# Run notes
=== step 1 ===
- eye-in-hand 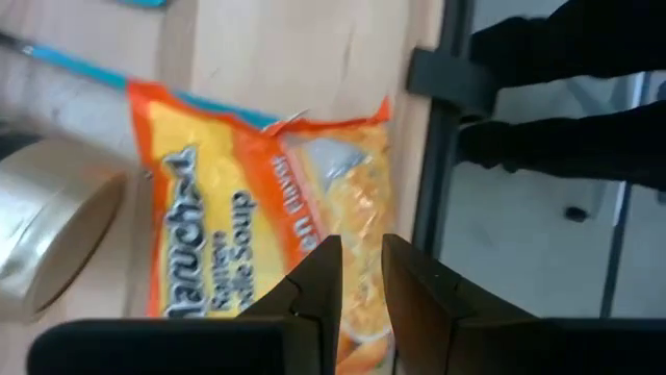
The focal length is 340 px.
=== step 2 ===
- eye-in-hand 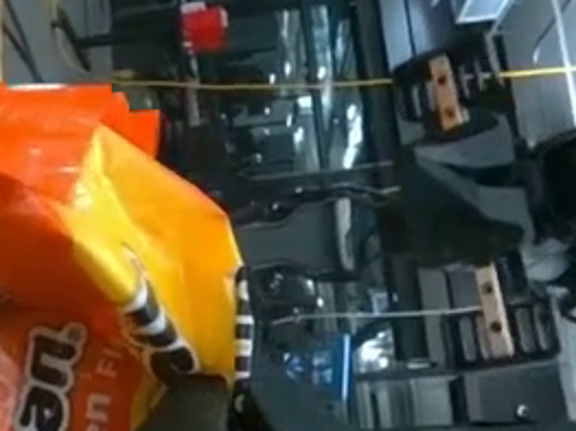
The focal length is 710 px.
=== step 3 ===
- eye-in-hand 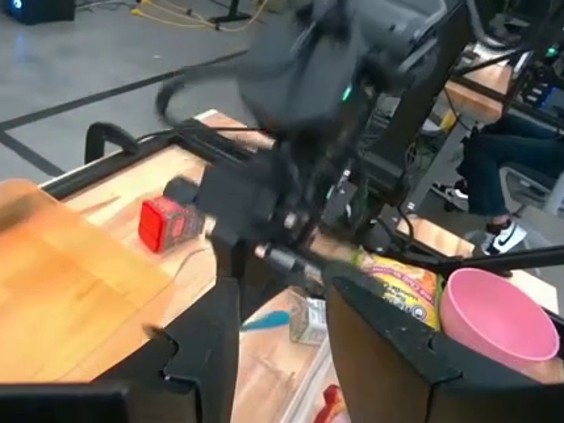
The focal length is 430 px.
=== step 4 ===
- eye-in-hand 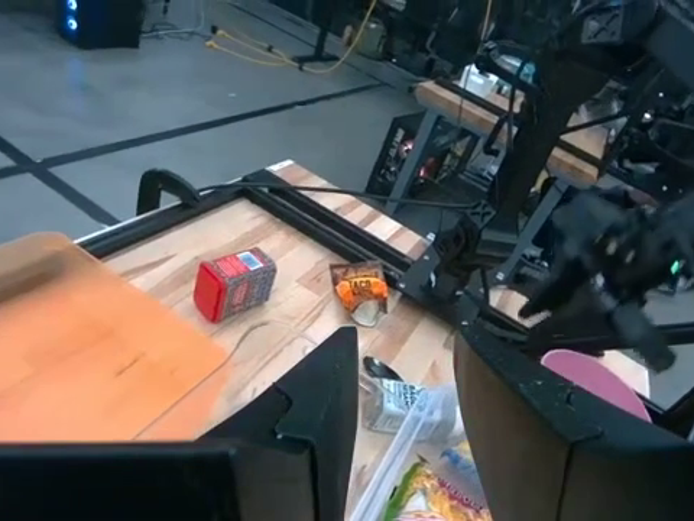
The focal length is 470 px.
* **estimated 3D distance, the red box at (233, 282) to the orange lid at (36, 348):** 197 mm
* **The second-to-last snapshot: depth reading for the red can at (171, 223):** 550 mm
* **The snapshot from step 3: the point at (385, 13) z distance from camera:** 291 mm
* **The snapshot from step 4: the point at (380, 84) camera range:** 5092 mm
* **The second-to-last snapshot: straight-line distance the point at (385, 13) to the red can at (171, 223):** 367 mm
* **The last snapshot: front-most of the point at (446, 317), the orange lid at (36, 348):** the orange lid at (36, 348)
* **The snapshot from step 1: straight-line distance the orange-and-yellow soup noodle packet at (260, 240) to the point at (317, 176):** 37 mm
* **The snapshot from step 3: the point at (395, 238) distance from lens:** 735 mm
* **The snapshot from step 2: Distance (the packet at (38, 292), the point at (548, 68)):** 4584 mm
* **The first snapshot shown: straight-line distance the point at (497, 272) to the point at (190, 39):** 1218 mm
